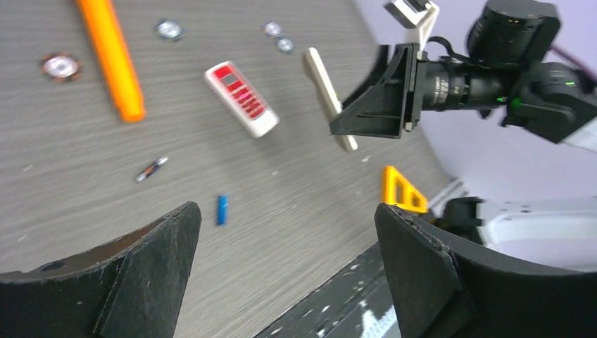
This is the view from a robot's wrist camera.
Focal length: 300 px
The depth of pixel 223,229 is 42 centimeters.
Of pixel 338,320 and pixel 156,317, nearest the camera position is pixel 156,317.
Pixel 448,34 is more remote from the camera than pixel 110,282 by 69 centimeters.
